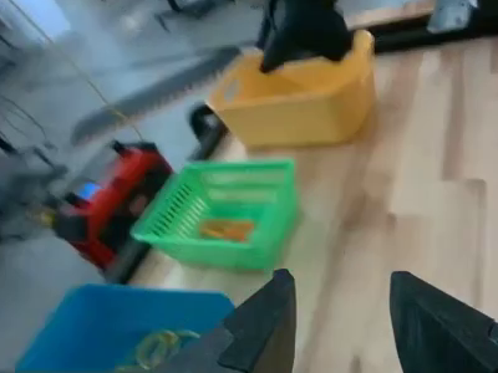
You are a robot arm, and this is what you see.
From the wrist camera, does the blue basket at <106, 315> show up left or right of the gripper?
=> left
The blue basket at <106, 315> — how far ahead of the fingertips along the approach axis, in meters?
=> 0.233 m
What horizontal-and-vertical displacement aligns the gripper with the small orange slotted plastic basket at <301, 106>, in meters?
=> left by 0.018 m / up by 0.019 m
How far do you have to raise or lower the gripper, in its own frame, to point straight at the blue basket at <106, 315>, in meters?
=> down by 0.164 m
